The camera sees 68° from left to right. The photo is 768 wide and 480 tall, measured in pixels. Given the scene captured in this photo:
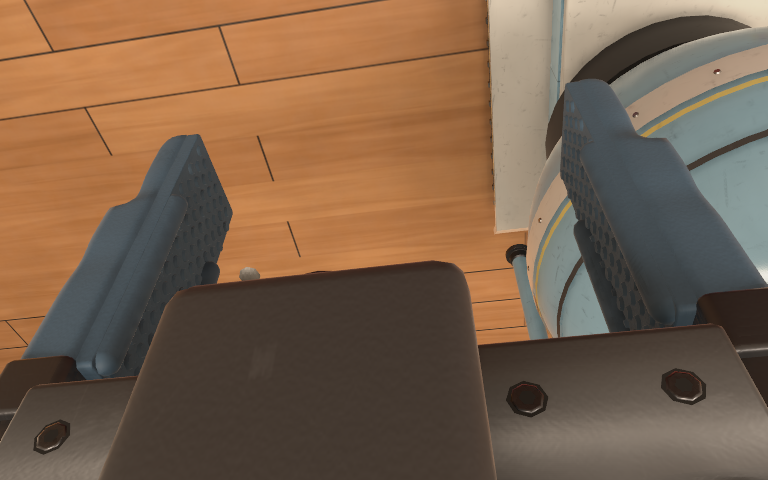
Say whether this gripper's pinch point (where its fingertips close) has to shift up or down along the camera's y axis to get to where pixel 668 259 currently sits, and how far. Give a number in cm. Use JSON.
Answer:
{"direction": "down", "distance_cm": 2.7}

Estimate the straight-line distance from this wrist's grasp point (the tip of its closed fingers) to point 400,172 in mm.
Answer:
1130

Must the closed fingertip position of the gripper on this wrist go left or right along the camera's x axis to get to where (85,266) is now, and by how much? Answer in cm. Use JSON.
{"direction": "left", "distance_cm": 6.1}

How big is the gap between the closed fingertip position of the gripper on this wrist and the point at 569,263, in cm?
54.4

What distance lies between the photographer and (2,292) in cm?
155.5

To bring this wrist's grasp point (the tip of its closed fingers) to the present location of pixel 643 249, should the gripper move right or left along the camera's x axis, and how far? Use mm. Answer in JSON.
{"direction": "right", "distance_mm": 44}

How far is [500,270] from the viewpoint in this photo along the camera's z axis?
148.2cm

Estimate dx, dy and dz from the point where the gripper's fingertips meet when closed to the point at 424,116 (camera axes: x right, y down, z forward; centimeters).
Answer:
(8.4, -23.3, 102.8)

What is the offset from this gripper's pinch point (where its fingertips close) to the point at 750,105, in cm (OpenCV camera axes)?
(35.0, -10.4, 38.8)

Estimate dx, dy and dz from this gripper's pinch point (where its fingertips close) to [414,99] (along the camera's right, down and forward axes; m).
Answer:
(0.062, -0.261, 1.002)

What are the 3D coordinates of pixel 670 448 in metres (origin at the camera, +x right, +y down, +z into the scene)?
(0.031, 0.022, 0.061)

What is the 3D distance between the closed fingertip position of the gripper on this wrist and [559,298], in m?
0.577

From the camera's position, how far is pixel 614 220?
0.344 feet

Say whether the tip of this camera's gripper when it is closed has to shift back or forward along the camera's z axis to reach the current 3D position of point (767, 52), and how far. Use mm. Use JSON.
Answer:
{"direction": "forward", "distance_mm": 417}

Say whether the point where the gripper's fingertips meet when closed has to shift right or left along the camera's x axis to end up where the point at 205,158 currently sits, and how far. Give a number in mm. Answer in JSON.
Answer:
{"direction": "left", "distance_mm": 48}

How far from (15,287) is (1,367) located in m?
0.416

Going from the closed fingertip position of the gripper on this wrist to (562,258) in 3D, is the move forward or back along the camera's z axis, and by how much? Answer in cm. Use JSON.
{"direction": "forward", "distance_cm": 50.9}

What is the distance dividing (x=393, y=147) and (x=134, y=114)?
0.545 meters

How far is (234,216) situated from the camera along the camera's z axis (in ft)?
4.490

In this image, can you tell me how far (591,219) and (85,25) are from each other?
117.9 centimetres
